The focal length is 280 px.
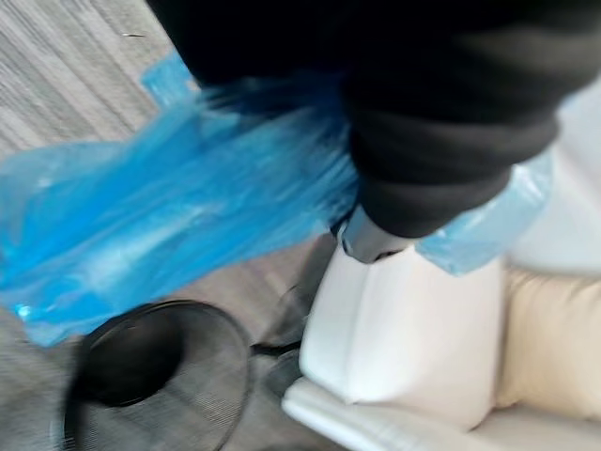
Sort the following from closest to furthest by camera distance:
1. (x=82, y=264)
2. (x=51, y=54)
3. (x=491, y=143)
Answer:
(x=491, y=143), (x=82, y=264), (x=51, y=54)

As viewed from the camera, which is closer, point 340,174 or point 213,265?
point 340,174

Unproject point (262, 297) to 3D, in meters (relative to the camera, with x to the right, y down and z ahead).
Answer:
(-0.125, 0.172, 0.757)

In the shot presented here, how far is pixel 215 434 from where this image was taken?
59.7cm

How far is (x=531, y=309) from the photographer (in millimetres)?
715

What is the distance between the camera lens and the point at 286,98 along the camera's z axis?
86 millimetres

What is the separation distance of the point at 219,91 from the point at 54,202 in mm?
82

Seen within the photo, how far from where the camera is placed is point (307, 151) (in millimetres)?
91

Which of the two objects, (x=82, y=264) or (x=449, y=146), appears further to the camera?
(x=82, y=264)

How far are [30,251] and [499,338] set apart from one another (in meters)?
0.89

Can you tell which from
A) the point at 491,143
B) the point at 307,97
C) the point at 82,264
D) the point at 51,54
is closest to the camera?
the point at 491,143

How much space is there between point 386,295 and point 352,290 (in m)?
0.07

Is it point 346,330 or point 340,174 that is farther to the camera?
point 346,330

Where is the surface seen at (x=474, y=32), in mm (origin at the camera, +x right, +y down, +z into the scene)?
(23, -28, 40)

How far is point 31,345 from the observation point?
440 millimetres

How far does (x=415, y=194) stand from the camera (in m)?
0.07

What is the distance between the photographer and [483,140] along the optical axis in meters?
0.05

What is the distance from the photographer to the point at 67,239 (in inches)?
4.48

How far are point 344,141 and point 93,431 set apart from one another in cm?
64.9

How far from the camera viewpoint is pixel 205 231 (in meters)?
0.11

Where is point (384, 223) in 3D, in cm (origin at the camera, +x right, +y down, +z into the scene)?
(2.1, -0.3, 8.1)

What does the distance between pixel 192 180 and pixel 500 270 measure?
91.3 cm

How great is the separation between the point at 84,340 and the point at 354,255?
556 mm
